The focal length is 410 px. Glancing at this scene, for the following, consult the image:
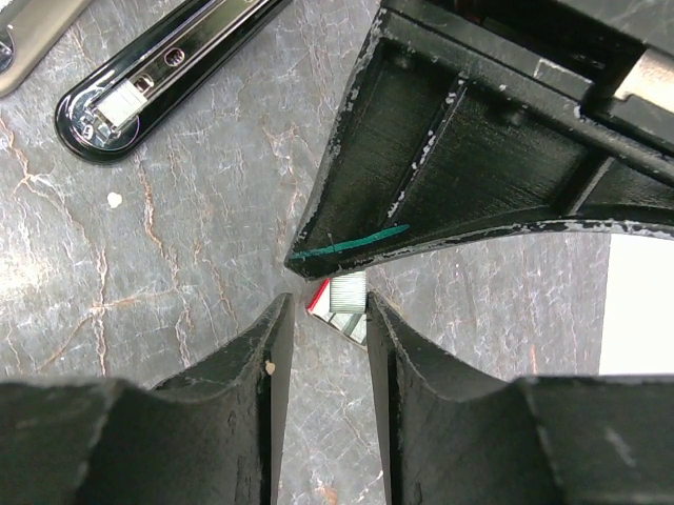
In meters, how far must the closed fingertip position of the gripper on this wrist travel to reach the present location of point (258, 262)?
0.115

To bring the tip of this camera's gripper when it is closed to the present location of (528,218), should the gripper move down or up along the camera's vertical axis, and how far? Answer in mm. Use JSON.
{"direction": "up", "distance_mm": 27}

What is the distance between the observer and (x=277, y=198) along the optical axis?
25.6 centimetres

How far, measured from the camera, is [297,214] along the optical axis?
26.6 cm

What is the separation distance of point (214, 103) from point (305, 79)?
0.204 ft

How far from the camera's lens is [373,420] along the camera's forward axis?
325 mm

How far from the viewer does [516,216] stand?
0.106 metres

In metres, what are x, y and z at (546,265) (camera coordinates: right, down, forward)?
(0.225, 0.013, 0.437)

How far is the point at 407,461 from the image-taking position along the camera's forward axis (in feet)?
0.255

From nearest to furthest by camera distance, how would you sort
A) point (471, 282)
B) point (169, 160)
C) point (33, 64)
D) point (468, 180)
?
point (468, 180)
point (33, 64)
point (169, 160)
point (471, 282)

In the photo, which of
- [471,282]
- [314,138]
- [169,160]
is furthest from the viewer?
[471,282]

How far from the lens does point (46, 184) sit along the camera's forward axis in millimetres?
191

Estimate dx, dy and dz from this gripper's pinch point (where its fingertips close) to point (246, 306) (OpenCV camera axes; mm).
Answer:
(-52, 15, 104)

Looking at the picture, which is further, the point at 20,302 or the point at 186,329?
the point at 186,329

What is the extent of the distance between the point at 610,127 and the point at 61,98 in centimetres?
21.2

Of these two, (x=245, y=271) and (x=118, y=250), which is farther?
(x=245, y=271)

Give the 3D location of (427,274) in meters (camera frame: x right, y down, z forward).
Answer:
(0.075, 0.017, 0.337)

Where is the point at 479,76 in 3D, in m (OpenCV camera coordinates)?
(0.030, -0.037, 0.086)

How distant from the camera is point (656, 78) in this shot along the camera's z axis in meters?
0.076

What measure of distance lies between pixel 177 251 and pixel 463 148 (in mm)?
174

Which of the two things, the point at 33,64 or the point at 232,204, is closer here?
the point at 33,64

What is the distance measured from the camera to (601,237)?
1.643 ft

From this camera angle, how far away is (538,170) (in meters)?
0.101

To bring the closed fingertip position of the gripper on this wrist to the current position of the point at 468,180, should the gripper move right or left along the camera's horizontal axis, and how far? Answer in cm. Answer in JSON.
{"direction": "right", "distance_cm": 3.7}

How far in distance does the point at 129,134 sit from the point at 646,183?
204 millimetres

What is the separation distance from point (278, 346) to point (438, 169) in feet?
0.211

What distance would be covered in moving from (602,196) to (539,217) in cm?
1.4
